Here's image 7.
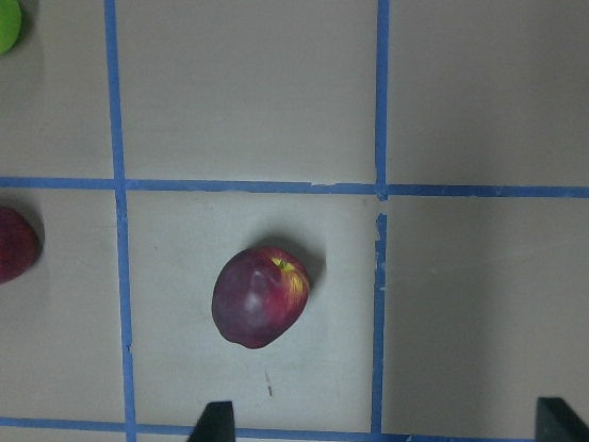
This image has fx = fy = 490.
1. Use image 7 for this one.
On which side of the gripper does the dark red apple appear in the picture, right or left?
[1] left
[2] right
1
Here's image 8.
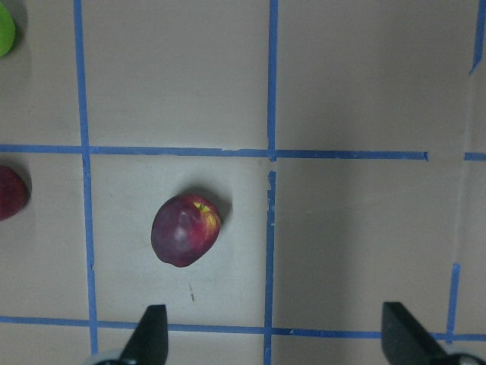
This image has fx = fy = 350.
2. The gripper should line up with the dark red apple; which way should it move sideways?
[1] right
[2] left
2
